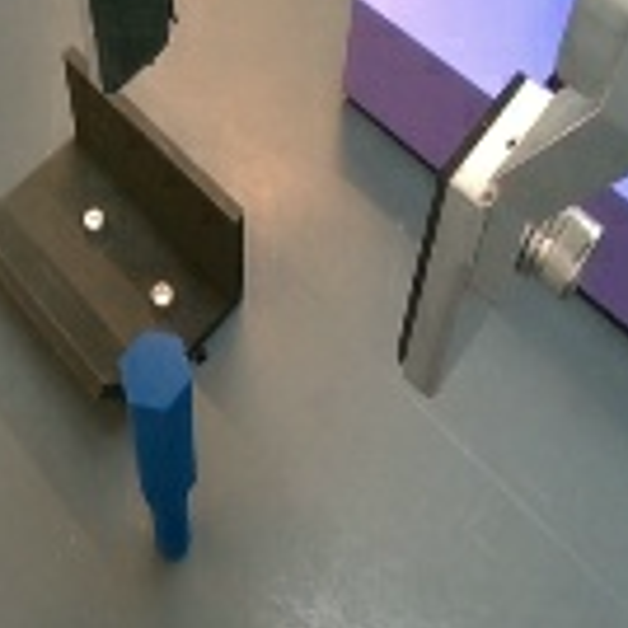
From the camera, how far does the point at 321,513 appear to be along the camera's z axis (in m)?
0.313

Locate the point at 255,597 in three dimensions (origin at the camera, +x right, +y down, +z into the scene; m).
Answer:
(-0.024, 0.086, 0.294)

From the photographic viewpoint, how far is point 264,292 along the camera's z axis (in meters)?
0.360

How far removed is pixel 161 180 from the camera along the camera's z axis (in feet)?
1.114

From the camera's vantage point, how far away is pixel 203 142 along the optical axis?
1.316 feet

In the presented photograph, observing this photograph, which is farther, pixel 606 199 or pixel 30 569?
pixel 606 199

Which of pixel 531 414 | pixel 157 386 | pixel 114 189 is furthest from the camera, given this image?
pixel 114 189

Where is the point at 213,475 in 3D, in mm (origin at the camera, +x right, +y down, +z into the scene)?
(-44, 53, 315)

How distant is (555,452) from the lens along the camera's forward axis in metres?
0.338

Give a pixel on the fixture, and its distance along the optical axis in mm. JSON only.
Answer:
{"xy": [100, 231], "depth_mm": 359}

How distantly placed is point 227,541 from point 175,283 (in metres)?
0.100

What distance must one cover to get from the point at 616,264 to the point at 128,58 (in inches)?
10.24

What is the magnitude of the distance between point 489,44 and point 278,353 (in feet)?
0.511

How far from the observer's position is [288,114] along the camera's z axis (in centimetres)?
41.7

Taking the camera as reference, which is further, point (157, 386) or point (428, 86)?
point (428, 86)

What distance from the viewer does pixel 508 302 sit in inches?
14.67

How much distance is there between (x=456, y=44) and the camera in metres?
0.371

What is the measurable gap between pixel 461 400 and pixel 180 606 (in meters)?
0.146
